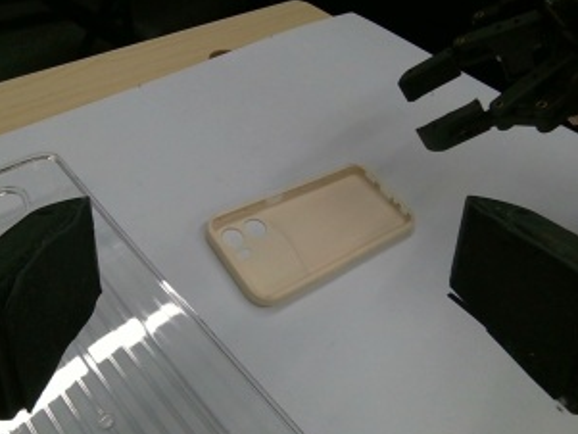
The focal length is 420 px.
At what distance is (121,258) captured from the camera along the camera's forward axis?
276mm

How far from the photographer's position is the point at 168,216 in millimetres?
310

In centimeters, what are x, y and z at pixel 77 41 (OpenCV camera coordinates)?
(-79.3, -66.0, 148.7)

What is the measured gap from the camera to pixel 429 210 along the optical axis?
39.0 cm

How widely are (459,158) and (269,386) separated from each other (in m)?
0.326

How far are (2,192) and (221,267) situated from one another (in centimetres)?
16.6

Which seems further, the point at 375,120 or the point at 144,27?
the point at 144,27

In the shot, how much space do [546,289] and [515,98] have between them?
0.221 m

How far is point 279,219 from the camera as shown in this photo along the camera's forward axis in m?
0.337

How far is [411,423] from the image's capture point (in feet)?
0.850

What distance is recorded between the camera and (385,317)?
0.304 m

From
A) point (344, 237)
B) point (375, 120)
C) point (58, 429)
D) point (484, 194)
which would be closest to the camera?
point (58, 429)

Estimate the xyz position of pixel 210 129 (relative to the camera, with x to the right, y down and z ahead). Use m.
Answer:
(-0.075, -0.082, 0.386)

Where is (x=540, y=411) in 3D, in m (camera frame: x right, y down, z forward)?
(0.164, 0.128, 0.288)

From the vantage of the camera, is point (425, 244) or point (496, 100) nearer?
point (496, 100)

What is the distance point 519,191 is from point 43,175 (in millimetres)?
446

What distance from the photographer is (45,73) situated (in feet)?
1.342

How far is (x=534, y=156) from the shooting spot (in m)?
0.496

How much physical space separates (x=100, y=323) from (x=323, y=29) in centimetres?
49.1

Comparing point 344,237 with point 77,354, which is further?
point 344,237

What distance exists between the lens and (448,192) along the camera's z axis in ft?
1.357

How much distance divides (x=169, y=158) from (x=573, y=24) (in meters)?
0.285

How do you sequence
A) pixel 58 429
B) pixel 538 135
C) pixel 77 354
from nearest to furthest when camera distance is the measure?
pixel 58 429
pixel 77 354
pixel 538 135
